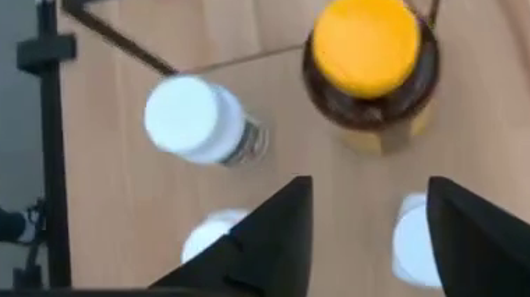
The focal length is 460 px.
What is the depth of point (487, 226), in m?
0.079
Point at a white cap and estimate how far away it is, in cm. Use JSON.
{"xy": [414, 268], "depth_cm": 22.8}
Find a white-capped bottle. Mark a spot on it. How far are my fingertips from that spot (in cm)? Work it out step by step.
Where the fingertips would meet: pixel (377, 192), depth ≈ 10.9 cm
White-capped bottle: pixel (201, 127), depth ≈ 25.1 cm
Forward = object depth - fingertip depth = 25.1 - 10.9 = 14.2 cm
Right of the fingertips ≈ -8.3 cm
Down from the fingertips ≈ -1.2 cm
Straight-line distance = √(forward² + right² + down²) = √(14.2² + (-8.3)² + (-1.2)²) = 16.5 cm
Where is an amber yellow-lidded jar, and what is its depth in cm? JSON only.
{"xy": [371, 45], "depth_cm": 20.1}
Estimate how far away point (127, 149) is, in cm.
40.2
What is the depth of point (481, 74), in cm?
37.4
